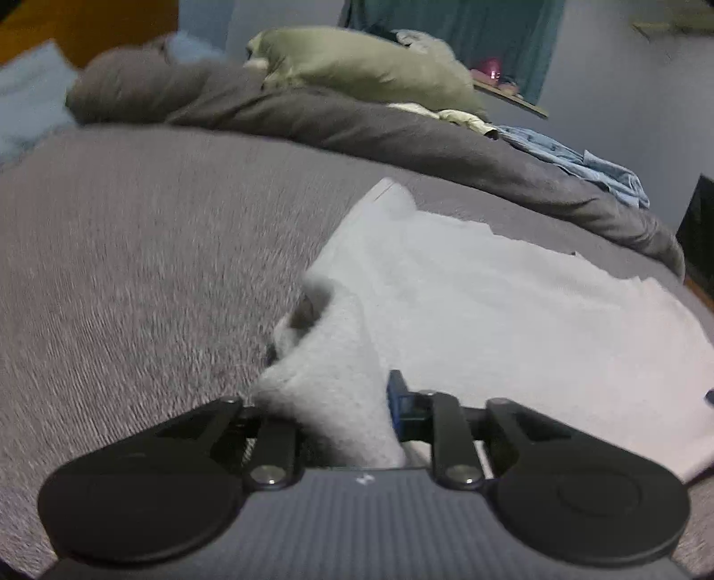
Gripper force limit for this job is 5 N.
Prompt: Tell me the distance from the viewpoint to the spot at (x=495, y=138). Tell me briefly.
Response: 953 millimeters.

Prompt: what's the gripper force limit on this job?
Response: The gripper force limit is 5 N.

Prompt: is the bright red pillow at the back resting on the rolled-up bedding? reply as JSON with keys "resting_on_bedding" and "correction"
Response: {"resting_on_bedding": true, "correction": "the pillow is olive green, not bright red"}

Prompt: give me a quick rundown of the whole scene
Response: The gripper has a bunched-up part of a white cloth between its fingers, with the rest spread out over a grey textured bed surface. Behind it is a rumpled grey duvet along the back, with an olive-green pillow and some blue fabric on or near it. A teal curtain and a sill with a pink object are in the background.

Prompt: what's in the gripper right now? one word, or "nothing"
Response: cloth

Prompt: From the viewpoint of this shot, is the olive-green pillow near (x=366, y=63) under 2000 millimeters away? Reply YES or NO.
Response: YES

